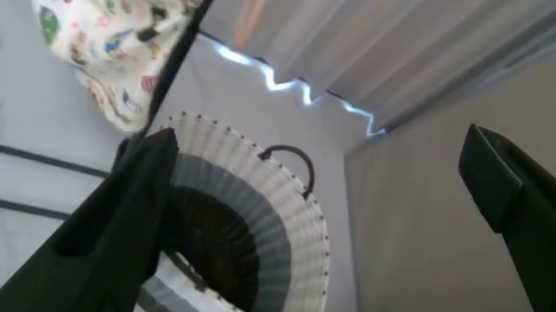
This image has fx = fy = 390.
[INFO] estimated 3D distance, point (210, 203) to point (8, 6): 84.4 cm
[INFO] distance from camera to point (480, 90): 124.7 cm
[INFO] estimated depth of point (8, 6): 115.6 cm
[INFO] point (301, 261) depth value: 92.2 cm
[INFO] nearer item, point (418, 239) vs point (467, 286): point (467, 286)
